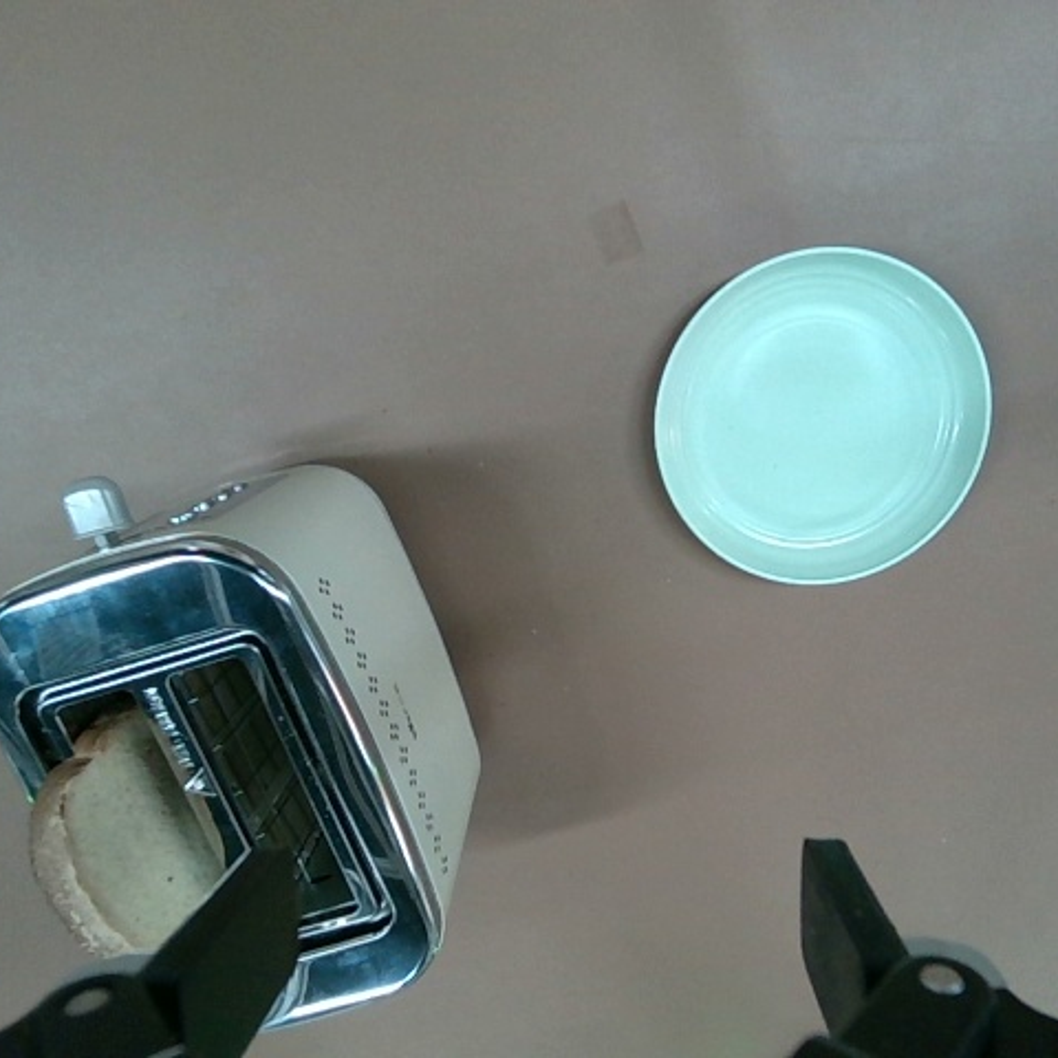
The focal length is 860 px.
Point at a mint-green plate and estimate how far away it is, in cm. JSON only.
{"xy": [825, 406], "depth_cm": 51.5}
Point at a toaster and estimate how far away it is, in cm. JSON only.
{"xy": [256, 616], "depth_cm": 35.6}
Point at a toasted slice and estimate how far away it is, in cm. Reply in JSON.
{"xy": [128, 860], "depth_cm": 36.2}
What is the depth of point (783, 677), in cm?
57.3
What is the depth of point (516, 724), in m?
0.58
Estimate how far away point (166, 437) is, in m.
0.52
